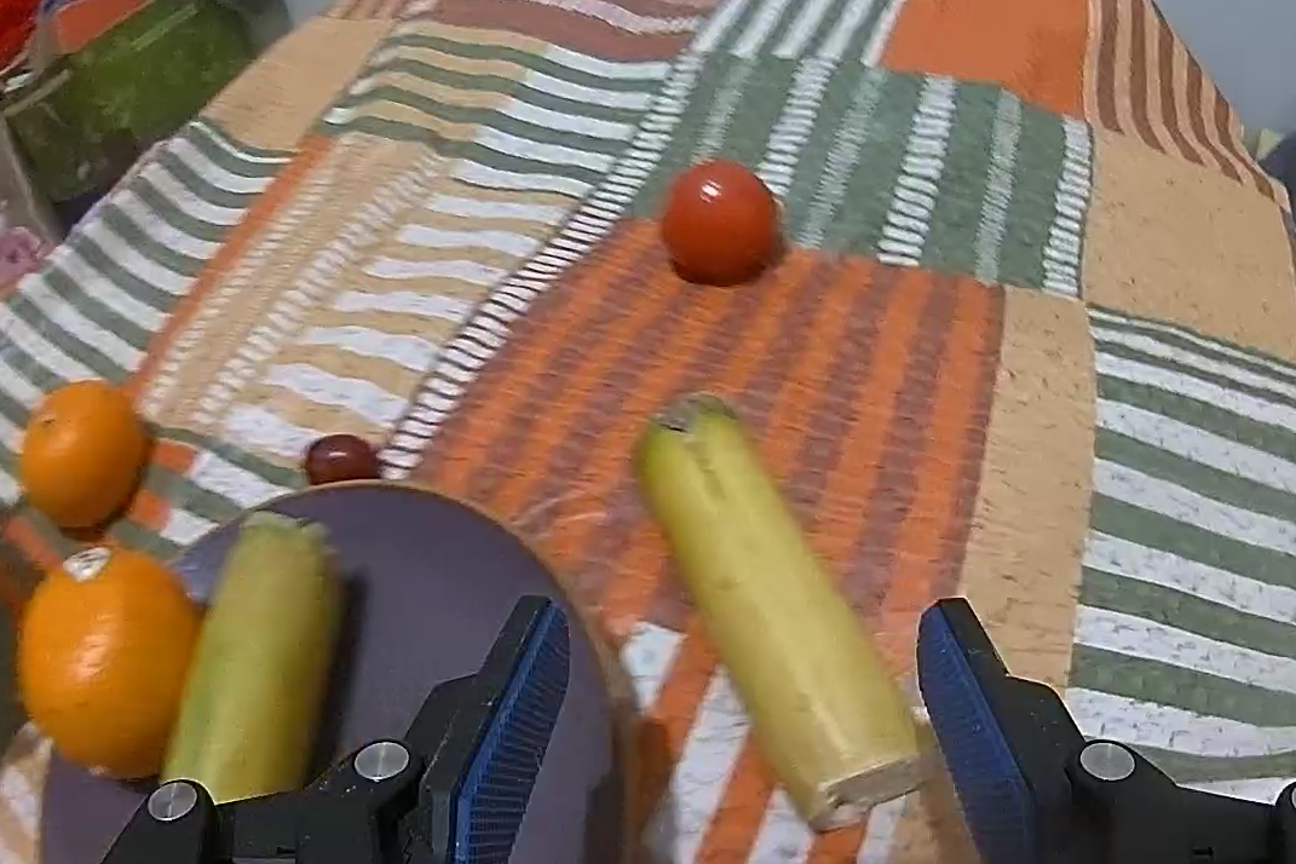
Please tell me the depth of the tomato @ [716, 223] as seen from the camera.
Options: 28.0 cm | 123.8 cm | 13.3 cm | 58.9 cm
28.0 cm

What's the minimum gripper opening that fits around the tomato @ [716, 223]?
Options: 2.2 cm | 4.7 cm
4.7 cm

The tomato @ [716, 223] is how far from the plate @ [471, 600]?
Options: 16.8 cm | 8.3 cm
16.8 cm

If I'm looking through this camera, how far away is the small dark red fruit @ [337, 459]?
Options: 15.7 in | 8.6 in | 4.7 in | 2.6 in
8.6 in

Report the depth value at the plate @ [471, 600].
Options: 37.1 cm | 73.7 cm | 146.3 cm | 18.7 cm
18.7 cm

